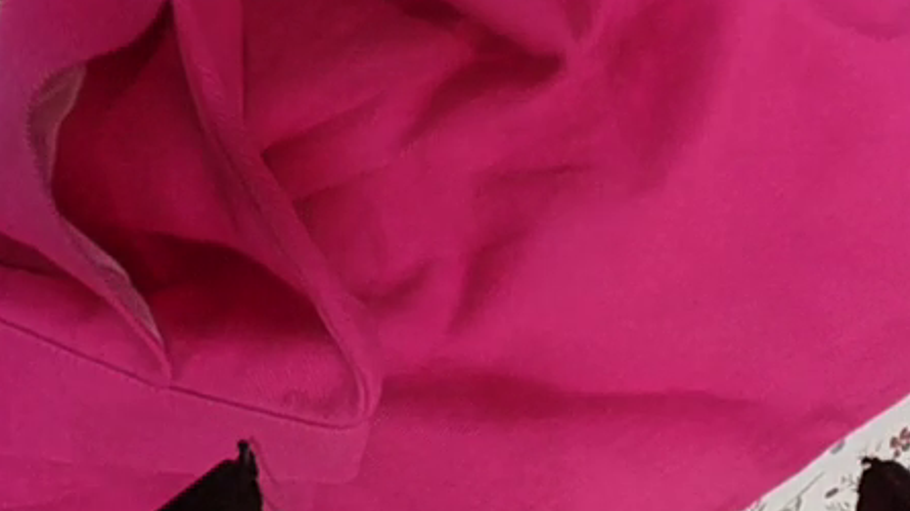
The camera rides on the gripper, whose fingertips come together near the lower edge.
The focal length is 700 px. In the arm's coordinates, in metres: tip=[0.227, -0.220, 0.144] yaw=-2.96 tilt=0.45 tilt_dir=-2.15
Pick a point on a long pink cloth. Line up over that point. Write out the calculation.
Long pink cloth: at (506, 174)
Where the gripper would land: (425, 268)
Error right in the picture ~ 0.028 m
Error up in the picture ~ 0.029 m
Picture right, in the arm's axes = (cos(yaw), sin(yaw)) = (cos(-2.96), sin(-2.96)) = (-0.984, -0.181)
Picture up, in the arm's axes = (-sin(yaw), cos(yaw)) = (0.181, -0.984)
Move = error right * picture right + error up * picture up = 0.028 * (-0.984, -0.181) + 0.029 * (0.181, -0.984) = (-0.022, -0.034) m
Goal = tip + move = (0.227, -0.220) + (-0.022, -0.034) = (0.205, -0.254) m
Length of the move = sqrt((-0.022)**2 + (-0.034)**2) = 0.040 m
Lined up to begin with (within 0.02 m)? 0.040 >= 0.02, so no
